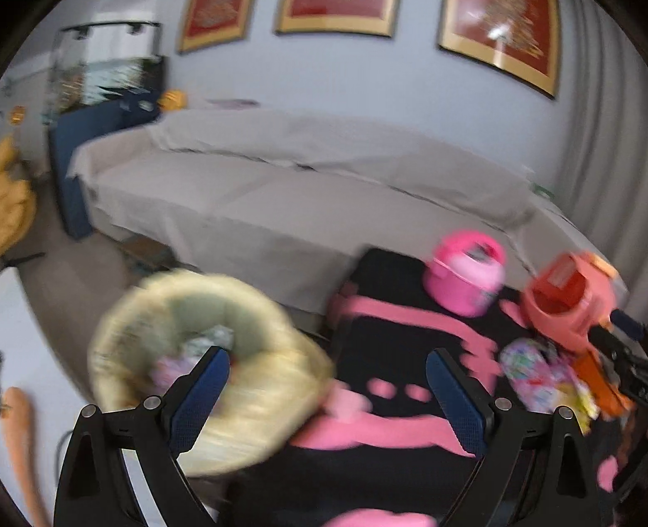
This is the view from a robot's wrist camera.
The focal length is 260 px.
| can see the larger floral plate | No. |
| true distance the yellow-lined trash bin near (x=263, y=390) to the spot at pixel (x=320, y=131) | 1.14 meters. |
